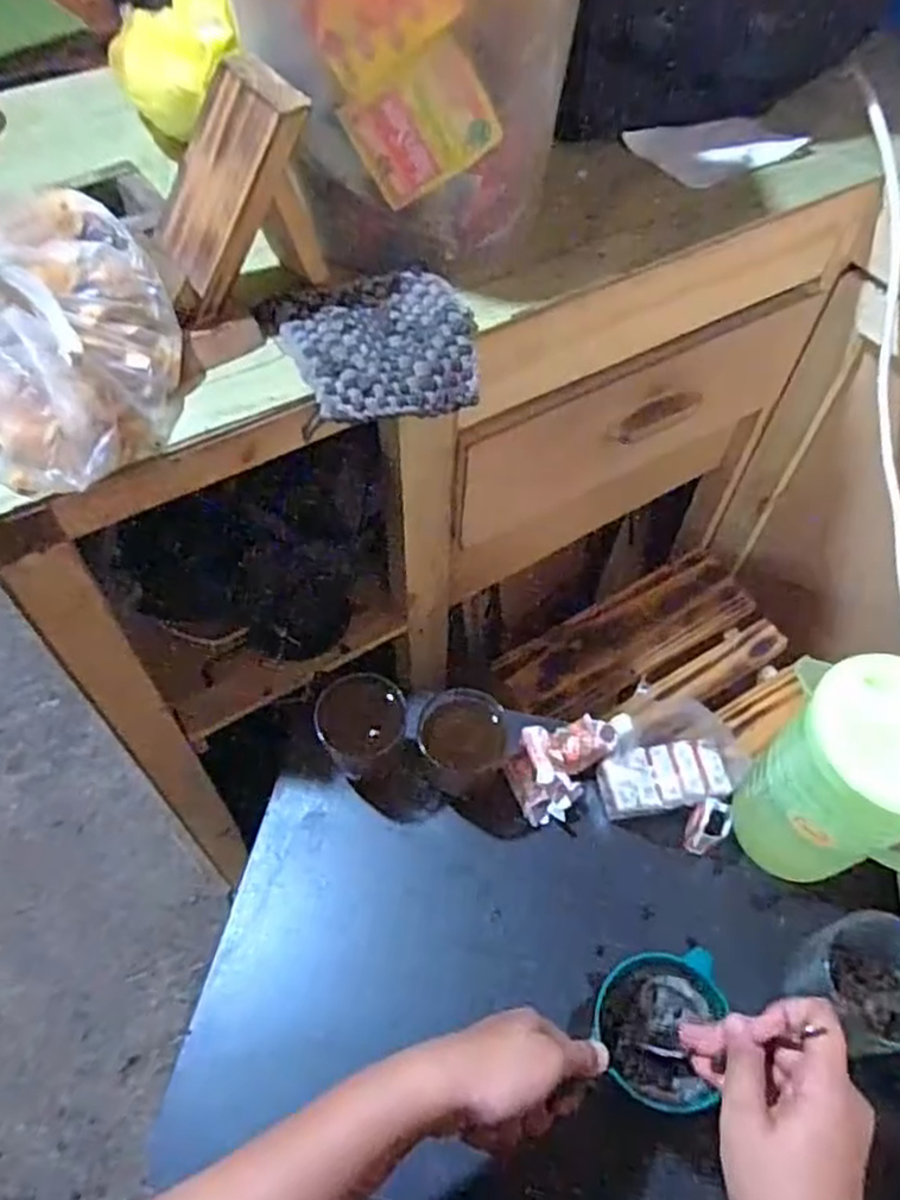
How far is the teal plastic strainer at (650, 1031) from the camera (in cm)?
49.9
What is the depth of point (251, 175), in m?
0.482
